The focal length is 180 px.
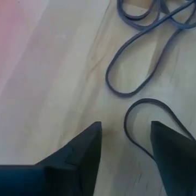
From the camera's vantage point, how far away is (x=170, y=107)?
0.360 feet

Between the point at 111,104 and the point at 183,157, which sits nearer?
the point at 183,157

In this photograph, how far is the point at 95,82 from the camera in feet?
0.40

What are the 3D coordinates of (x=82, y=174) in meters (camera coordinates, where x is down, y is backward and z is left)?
(0.027, -0.063, 0.005)

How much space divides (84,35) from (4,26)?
6.4cm

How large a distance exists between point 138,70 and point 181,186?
75 millimetres

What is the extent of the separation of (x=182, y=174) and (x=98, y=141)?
0.04 m

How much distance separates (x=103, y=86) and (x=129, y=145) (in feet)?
0.14

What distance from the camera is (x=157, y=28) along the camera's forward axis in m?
0.12

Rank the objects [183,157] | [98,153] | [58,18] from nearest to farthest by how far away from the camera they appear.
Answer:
1. [183,157]
2. [98,153]
3. [58,18]

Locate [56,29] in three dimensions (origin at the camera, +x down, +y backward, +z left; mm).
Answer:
(-51, -135, 30)

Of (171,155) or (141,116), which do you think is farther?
(141,116)

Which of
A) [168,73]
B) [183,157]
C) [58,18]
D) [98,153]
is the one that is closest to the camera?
[183,157]

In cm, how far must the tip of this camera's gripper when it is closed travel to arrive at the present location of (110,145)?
1.5

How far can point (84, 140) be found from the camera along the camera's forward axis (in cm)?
7.8

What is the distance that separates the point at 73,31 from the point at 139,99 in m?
0.07

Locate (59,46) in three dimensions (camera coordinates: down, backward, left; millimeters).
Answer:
(-37, -131, 28)

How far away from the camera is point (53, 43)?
132 mm

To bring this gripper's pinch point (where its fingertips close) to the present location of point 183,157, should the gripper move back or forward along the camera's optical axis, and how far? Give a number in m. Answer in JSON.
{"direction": "back", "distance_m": 0.043}

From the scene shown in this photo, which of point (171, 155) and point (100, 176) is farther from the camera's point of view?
point (100, 176)

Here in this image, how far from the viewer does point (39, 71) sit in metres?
0.13

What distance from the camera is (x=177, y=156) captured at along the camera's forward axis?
0.07 meters

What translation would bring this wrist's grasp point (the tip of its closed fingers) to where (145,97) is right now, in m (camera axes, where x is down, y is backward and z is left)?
(-0.020, -0.005, -0.012)

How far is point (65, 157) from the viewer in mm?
63

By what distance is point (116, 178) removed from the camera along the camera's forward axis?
104mm

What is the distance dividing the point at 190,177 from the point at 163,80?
0.07 meters

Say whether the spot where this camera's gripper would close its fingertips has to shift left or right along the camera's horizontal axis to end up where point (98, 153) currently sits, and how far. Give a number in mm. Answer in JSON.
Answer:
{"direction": "left", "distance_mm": 18}
